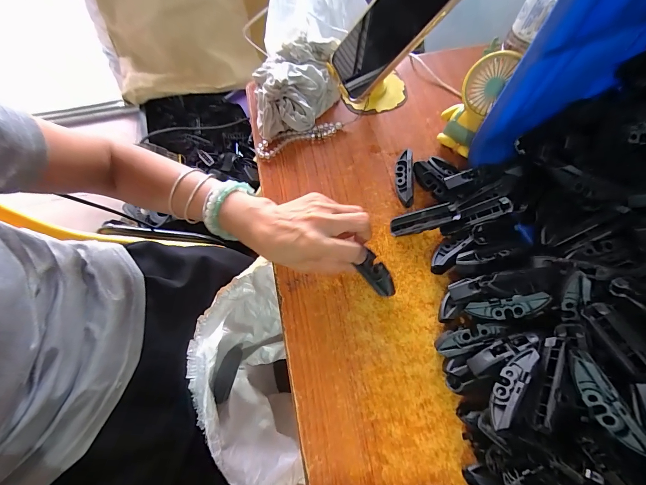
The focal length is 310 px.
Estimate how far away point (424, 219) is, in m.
0.336
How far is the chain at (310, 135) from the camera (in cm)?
40.3
